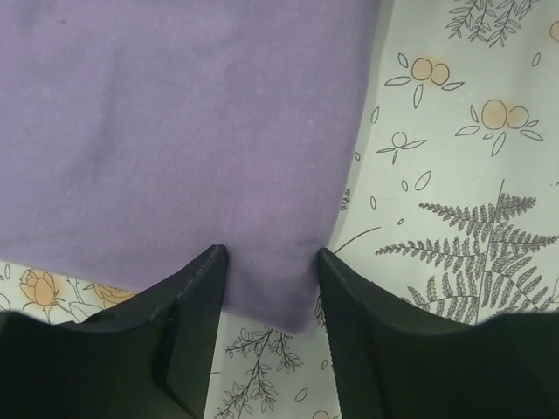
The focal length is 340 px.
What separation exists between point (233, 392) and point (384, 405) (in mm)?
110

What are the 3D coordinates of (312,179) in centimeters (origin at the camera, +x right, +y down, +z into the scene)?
(1.7, -1.4, 14.8)

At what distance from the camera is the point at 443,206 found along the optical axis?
5.86 inches

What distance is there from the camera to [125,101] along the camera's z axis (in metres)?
0.149

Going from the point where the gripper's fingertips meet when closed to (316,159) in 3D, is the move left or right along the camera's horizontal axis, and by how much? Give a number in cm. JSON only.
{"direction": "right", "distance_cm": 2.0}

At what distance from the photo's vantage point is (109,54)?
0.483 ft

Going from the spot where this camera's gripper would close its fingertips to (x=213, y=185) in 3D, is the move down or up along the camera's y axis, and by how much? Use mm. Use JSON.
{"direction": "up", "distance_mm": 30}

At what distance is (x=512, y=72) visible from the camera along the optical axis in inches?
5.68

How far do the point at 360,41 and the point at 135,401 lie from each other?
0.150 m

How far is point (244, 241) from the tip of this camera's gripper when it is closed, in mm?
12

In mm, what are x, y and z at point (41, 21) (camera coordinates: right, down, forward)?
(-101, -83, 148)

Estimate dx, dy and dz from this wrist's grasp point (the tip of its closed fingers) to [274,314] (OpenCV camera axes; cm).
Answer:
(0.2, 2.8, 0.5)

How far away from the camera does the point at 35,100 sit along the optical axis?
15.1 centimetres

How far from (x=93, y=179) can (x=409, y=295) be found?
0.151 m

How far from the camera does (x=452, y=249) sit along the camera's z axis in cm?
15.0

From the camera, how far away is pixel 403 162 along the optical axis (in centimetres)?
14.9

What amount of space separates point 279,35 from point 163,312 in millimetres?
121

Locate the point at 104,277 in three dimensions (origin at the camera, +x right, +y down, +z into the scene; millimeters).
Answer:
(-78, 30, 158)

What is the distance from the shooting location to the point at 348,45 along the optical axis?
14.6 centimetres

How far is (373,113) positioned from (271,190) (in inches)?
2.19

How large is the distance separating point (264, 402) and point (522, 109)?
0.173 metres

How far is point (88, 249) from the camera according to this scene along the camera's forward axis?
158 millimetres
